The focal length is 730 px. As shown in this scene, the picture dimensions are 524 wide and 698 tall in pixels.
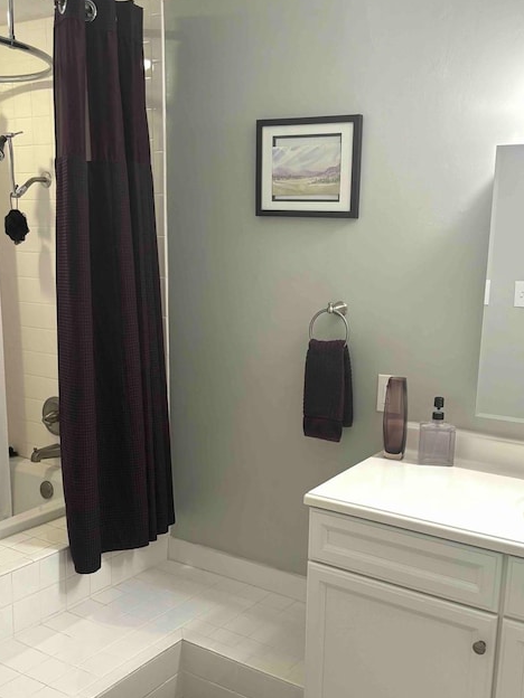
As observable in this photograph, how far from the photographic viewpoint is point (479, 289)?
83.6 inches

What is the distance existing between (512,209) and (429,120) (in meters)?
0.38

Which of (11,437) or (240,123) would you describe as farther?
(11,437)

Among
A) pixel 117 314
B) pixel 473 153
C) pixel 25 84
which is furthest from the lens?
pixel 25 84

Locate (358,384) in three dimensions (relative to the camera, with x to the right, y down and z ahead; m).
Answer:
(0.32, 0.12, 2.38)

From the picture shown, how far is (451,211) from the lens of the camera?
215 centimetres

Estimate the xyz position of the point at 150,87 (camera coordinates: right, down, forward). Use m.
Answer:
(-0.40, -0.95, 2.74)

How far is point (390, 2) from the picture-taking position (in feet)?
7.23

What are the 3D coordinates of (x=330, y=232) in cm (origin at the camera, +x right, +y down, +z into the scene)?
(23, -38, 239)

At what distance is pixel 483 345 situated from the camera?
82.6 inches

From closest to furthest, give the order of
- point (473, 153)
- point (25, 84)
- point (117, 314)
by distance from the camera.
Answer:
1. point (473, 153)
2. point (117, 314)
3. point (25, 84)

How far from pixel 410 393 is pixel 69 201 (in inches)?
48.1

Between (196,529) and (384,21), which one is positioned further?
(196,529)

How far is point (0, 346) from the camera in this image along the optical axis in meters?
2.90

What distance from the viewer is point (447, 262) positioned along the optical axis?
218cm

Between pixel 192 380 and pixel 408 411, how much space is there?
89 centimetres

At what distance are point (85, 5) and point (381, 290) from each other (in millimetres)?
1271

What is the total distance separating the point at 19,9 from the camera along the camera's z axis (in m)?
3.03

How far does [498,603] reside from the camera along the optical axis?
1608 millimetres

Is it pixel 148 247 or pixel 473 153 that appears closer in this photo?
pixel 473 153

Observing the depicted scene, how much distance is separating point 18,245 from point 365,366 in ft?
5.84

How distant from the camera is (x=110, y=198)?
7.97 ft

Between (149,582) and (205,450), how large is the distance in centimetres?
54
